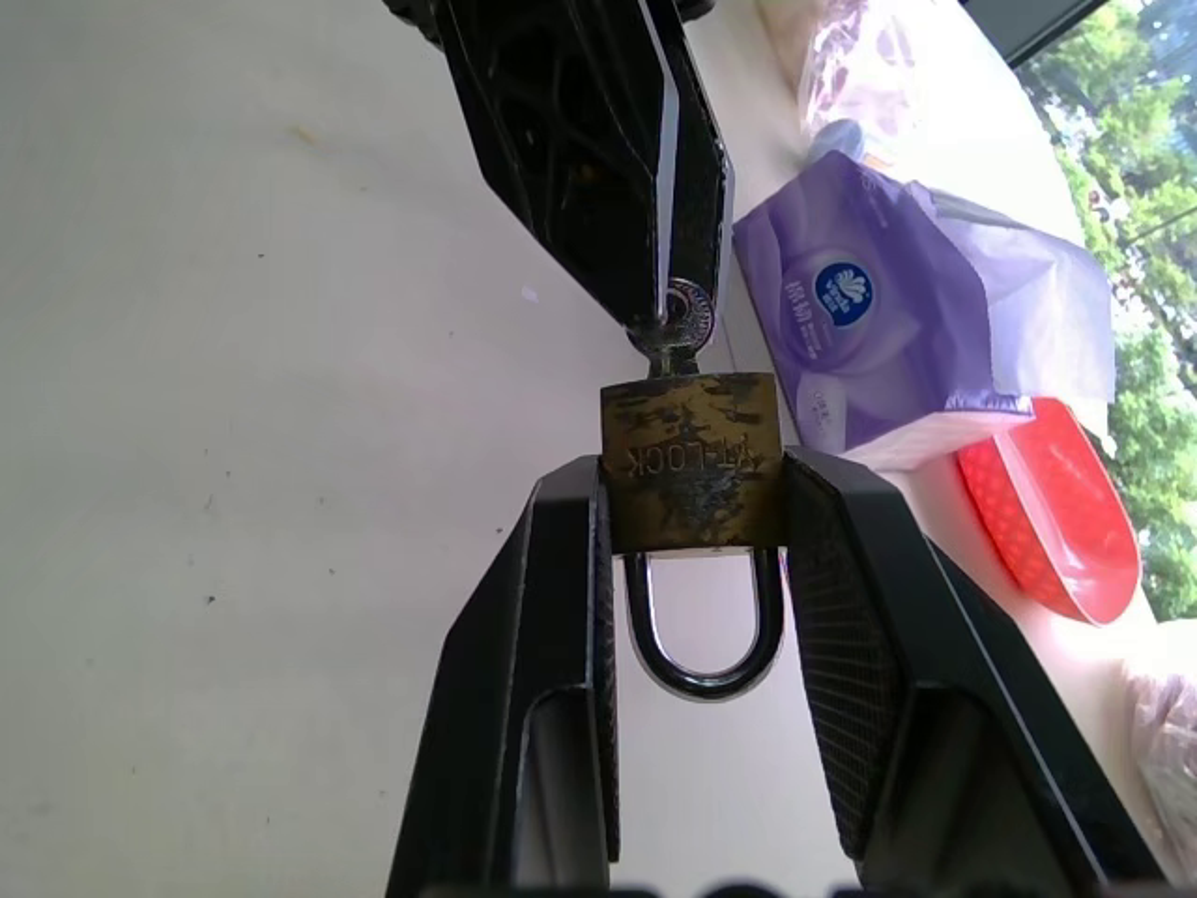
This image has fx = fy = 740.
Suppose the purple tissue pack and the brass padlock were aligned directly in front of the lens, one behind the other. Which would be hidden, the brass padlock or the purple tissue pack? The purple tissue pack
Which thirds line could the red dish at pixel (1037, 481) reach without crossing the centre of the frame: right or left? Right
